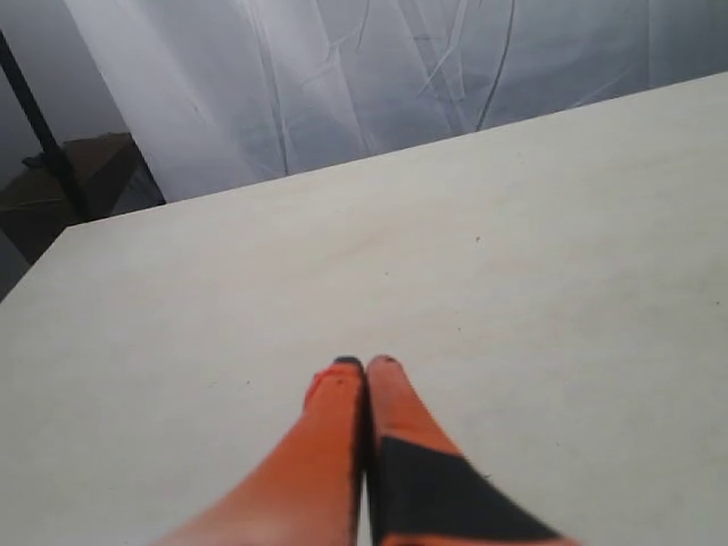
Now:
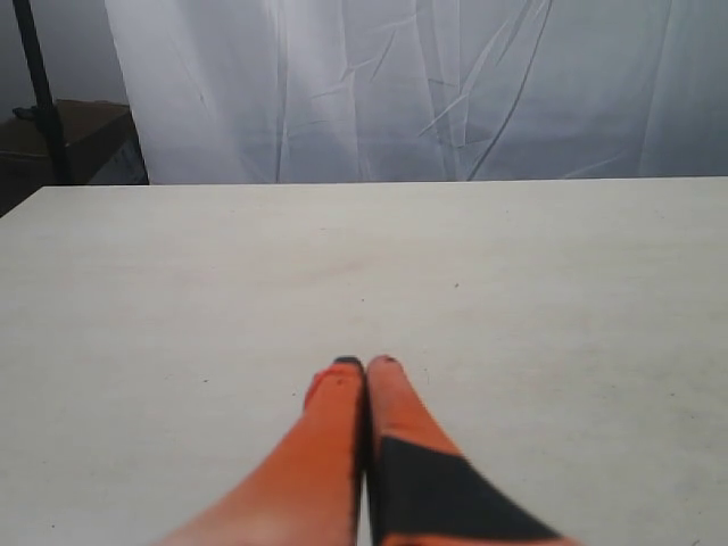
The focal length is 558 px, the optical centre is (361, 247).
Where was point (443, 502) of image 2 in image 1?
on the gripper
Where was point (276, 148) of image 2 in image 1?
[279, 141]
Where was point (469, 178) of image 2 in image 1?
[476, 128]
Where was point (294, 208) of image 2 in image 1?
[304, 197]
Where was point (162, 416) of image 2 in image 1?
[210, 424]
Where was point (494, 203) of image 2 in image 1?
[502, 148]
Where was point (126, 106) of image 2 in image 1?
[128, 133]
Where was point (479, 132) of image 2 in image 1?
[477, 79]
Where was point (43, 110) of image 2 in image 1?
[50, 155]
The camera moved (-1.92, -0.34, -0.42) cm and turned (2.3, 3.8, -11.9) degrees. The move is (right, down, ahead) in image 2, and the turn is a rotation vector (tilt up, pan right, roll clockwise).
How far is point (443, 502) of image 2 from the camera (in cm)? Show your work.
Same point in image 1: it moves with the camera, so can't triangulate
Depth by eye ≈ 6.8 cm
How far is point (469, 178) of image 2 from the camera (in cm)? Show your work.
Same point in image 1: (476, 128)
Lens distortion: small
Corrected for the turn = (476, 128) rotated by (-2.3, -3.8, 11.9) degrees = (457, 174)
Disparity in x = 457 − 469 = -12 px
Pixels from centre = 457 − 361 = 96 px
Depth = (focal length × move right − pixels from centre × move ahead) ÷ disparity = (558 × (-1.92) − 96 × (-0.42)) ÷ (-12) = (-1071.36 − (-40.32)) ÷ (-12) = -1031.04 ÷ (-12) = 85.9 cm
